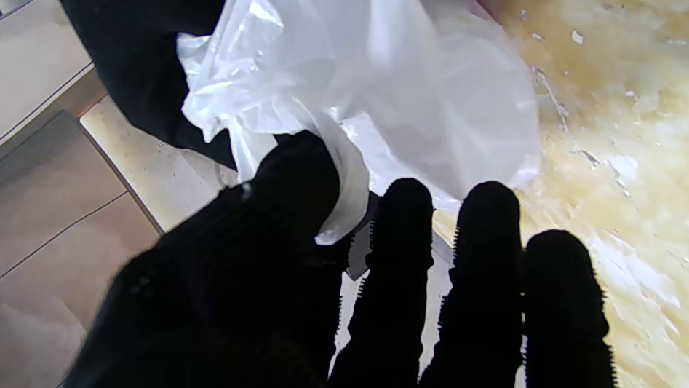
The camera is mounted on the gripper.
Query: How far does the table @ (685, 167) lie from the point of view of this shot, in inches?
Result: 7.5 inches from the camera.
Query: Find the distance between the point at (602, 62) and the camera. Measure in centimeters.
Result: It's roughly 19.0 centimeters from the lens.
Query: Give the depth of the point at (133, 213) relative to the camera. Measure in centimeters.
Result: The point at (133, 213) sits about 68.1 centimeters away.
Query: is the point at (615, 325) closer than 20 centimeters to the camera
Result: no
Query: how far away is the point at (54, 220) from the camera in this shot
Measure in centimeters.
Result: It's about 68.4 centimeters away.
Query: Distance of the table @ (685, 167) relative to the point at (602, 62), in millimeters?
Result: It comes to 65 millimeters.
